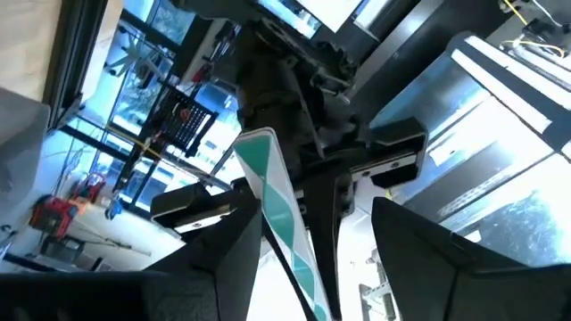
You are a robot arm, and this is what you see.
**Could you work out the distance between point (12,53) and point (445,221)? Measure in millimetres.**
Best guess: 3087 millimetres.

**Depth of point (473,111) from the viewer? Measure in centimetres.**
The depth is 265 centimetres.

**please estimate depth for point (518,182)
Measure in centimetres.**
Depth: 226 centimetres.

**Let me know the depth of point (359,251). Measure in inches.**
About 134 inches.

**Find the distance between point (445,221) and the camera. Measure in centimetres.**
275 centimetres, roughly.

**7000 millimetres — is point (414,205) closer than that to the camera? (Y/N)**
Y

